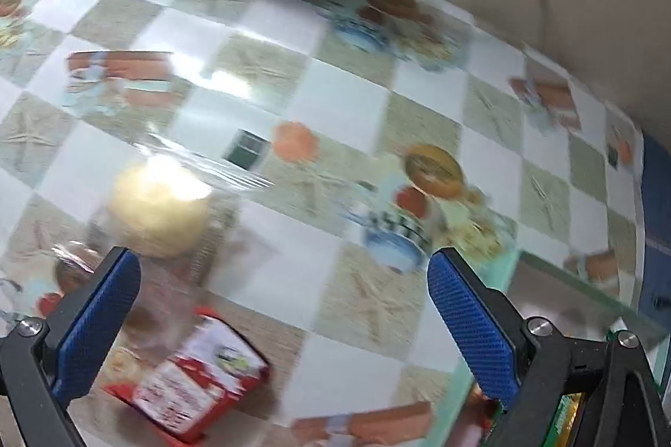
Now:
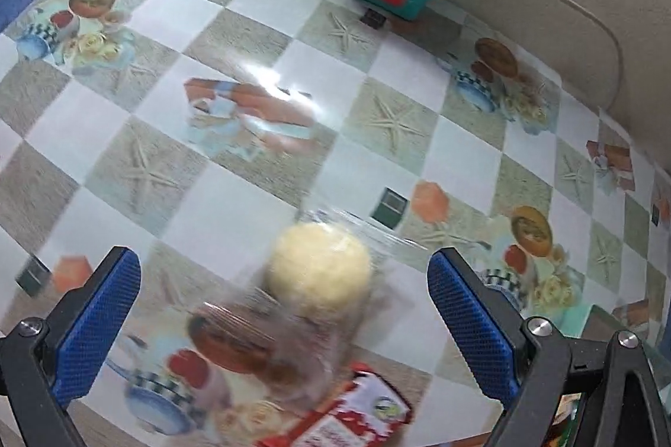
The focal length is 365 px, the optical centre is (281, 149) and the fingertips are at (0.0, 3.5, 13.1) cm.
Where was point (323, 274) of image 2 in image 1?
[142, 203]
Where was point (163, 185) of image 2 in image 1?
[42, 145]
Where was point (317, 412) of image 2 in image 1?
[163, 359]
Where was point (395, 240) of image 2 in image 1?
[245, 178]
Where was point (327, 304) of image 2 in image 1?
[147, 234]
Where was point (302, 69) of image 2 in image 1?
[169, 31]
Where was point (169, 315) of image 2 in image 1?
[39, 260]
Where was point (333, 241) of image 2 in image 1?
[162, 175]
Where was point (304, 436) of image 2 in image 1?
[145, 382]
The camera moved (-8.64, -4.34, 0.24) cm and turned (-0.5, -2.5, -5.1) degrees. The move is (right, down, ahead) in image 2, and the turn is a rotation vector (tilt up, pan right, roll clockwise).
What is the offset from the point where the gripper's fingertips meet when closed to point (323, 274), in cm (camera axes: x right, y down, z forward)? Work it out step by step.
Match in image 1: (142, 203)
Lens distortion: small
With the camera's turn undone = (142, 203) rotated by (0.5, 2.5, 5.1) degrees = (156, 187)
Shift in x = 156 - 323 = -167 px
Pixels from centre = 156 - 281 = -125 px
Depth = (focal length * move right - pixels from centre * move ahead) / shift = (365 * (-8.64) - (-125) * 0.24) / (-167) = (-3153.6 - (-30)) / (-167) = -3123.6 / (-167) = 18.7 cm
Right of the camera ~ 2.2 cm
Down from the camera ~ 6.7 cm
From the fingertips = (right, down, depth) - fingertips = (2.2, 6.7, 18.7) - (0.0, 3.5, 13.1) = (2.2, 3.2, 5.6) cm
If I closed now, would that point be between the fingertips? no
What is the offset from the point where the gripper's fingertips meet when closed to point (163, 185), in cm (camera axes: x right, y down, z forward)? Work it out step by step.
Match in image 1: (42, 145)
Lens distortion: too large to triangulate
Depth ~ 22.8 cm
Right of the camera ~ -7.7 cm
Down from the camera ~ 2.4 cm
From the fingertips = (right, down, depth) - fingertips = (-7.7, 2.4, 22.8) - (0.0, 3.5, 13.1) = (-7.7, -1.1, 9.7) cm
If I closed now, would that point be between the fingertips? no
